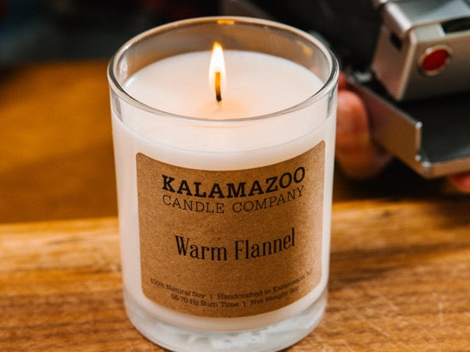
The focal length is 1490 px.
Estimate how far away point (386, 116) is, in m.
0.605
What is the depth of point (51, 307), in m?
0.560
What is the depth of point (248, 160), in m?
0.489
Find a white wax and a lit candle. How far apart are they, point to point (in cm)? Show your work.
White wax: pixel (219, 146), depth: about 49.0 cm
Lit candle: pixel (223, 185), depth: about 49.2 cm
Difference in the image plane: about 1.3 cm
Depth difference = 49.2 - 49.0 = 0.2 cm
Straight-line distance = sqrt(difference in the image plane^2 + depth difference^2) = sqrt(1.3^2 + 0.2^2) = 1.3 cm
